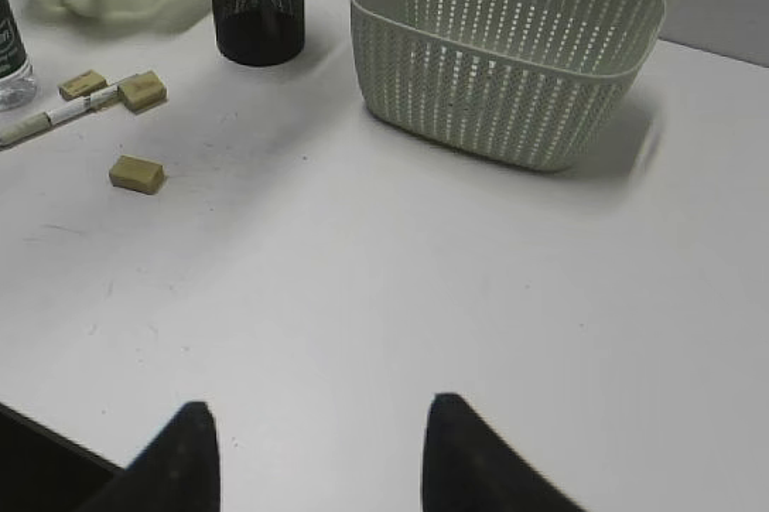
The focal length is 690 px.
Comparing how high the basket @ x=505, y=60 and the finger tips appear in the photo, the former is higher.
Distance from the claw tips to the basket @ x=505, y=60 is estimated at 15 inches.
